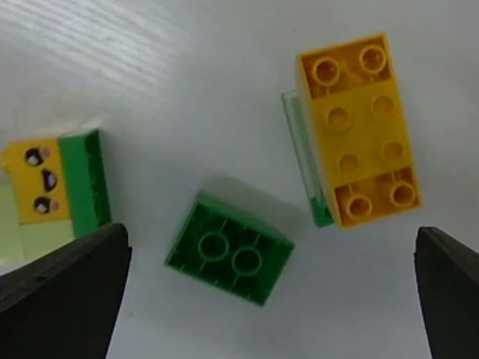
**Question:** Reading the photo row by row from the bottom, which of the green brick at (227, 248) or the orange-yellow brick at (348, 88) would you reach first?
**Answer:** the green brick

**Question:** To slip past the orange-yellow brick at (348, 88) without contact, should the gripper travel along the right or left part of the frame?
**Answer:** left

**Question:** Which way, left or right, is the correct direction to pan the camera to centre the orange-yellow brick at (348, 88)?
**Answer:** right

